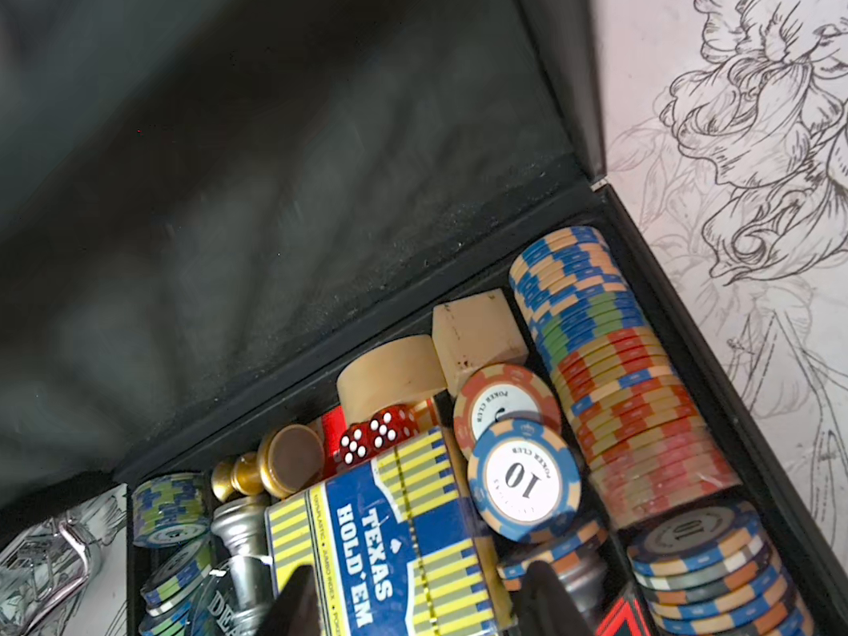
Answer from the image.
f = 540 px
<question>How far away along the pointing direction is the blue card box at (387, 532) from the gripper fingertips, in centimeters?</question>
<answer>Roughly 7.9 centimeters.</answer>
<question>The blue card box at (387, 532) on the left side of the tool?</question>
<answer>Yes.</answer>
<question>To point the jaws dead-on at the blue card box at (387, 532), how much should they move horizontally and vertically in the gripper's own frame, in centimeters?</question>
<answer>1.2 centimeters left / 7.8 centimeters down.</answer>
